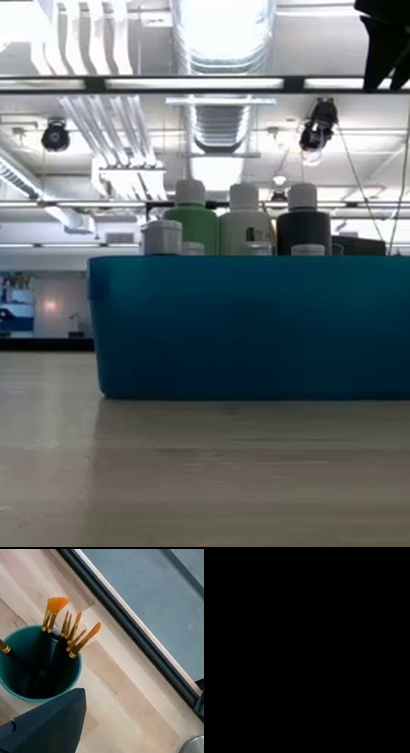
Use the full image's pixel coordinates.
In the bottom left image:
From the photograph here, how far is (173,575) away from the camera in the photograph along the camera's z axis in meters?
1.70

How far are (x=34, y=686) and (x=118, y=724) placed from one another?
141mm

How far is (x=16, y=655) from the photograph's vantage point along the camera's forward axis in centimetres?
30.6

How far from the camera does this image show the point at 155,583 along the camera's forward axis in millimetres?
1634

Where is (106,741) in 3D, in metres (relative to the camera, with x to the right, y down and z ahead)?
(0.008, 0.139, 0.394)

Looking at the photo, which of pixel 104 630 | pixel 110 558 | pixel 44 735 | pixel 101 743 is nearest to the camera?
pixel 44 735

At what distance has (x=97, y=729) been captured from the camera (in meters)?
0.40

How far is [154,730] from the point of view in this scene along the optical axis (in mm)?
414

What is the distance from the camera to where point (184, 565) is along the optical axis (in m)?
1.75

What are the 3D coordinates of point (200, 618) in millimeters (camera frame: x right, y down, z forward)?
(653, -220, 1615)

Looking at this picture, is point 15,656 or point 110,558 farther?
point 110,558

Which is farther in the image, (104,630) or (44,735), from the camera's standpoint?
(104,630)

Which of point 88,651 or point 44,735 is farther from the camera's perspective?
point 88,651

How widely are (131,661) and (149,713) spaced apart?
0.10m

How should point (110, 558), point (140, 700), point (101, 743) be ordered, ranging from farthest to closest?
point (110, 558), point (140, 700), point (101, 743)

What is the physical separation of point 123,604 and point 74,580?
98 millimetres

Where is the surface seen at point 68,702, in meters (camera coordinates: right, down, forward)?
(-0.011, 0.018, 0.094)

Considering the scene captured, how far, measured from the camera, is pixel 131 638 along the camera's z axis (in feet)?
1.54

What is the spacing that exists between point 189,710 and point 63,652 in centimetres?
25.9

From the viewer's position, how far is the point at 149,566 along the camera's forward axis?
5.486ft

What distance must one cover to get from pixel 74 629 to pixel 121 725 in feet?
0.64

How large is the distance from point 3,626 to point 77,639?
0.18m

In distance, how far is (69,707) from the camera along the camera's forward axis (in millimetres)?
93
